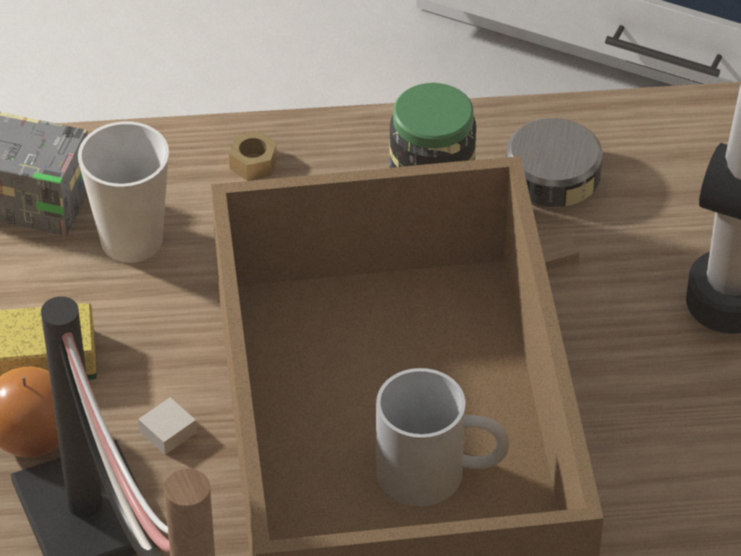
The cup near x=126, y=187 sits 226 cm from the camera.
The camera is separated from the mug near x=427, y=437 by 210 cm.
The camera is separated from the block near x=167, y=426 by 221 cm.
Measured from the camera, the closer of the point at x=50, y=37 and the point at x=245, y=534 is the point at x=245, y=534.
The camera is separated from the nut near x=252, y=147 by 243 cm.
